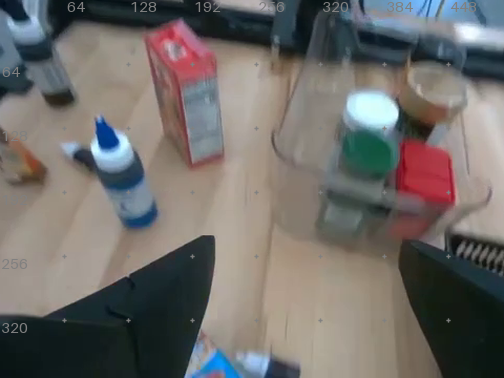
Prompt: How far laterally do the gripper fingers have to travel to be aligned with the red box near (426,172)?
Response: That's 109 mm to the right.

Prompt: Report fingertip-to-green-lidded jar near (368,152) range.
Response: That's about 162 mm.

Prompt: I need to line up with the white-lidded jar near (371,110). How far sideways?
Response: 63 mm to the right to line up with the white-lidded jar near (371,110).

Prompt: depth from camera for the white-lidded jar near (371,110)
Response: Estimated at 282 mm.

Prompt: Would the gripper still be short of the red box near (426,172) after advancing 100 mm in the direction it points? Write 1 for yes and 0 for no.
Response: 1

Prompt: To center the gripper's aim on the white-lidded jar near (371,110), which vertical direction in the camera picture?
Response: It has to go up to point at the white-lidded jar near (371,110).

